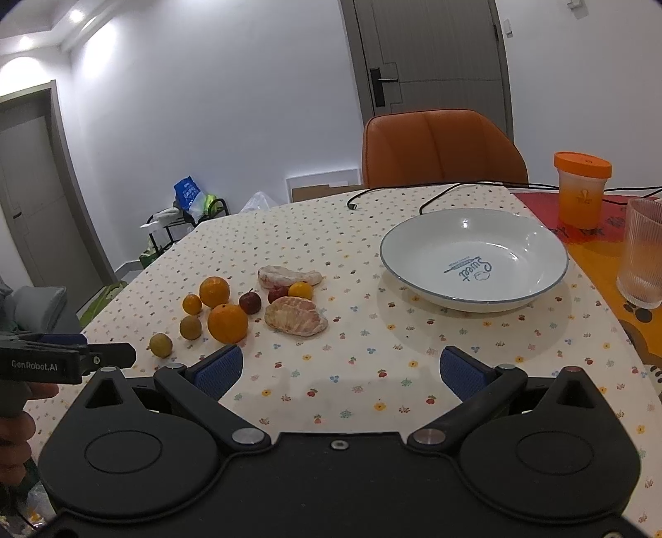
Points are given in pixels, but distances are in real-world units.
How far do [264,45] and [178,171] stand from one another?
41.90 inches

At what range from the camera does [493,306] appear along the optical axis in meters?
0.232

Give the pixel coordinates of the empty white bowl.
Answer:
[430, 290]

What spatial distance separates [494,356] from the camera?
224 mm

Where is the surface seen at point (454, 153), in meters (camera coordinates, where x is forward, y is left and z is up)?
(0.750, -0.307, 0.328)

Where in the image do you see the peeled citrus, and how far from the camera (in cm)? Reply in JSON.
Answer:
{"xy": [295, 317], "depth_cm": 29.6}

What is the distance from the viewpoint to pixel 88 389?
6.2cm

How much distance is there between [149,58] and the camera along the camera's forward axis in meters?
1.469

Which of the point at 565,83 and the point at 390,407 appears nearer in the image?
the point at 390,407

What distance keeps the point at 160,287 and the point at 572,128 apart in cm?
142.4

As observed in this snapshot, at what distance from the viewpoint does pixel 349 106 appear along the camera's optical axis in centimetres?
159.3

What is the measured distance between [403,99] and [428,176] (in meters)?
1.065

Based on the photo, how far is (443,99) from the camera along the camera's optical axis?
4.834ft

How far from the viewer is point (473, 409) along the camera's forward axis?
0.216 ft

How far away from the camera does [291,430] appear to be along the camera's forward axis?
206 millimetres

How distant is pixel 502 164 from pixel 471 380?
0.806 m

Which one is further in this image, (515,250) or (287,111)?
(287,111)

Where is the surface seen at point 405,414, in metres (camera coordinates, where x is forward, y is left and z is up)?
(0.199, -0.046, -0.098)

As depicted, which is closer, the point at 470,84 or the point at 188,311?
the point at 188,311
